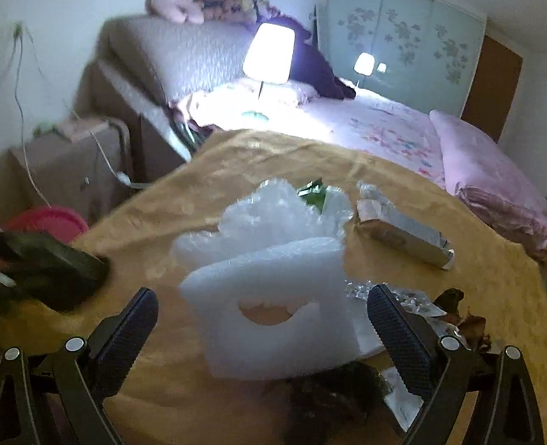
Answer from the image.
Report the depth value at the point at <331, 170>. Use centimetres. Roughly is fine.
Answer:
About 37 centimetres
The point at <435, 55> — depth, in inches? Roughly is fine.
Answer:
About 96 inches
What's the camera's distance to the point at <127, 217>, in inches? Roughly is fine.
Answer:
About 9 inches
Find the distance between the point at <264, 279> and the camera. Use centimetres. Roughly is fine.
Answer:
About 11 centimetres
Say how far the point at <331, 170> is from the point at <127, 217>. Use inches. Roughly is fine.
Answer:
About 11 inches
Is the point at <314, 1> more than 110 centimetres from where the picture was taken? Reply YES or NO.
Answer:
YES
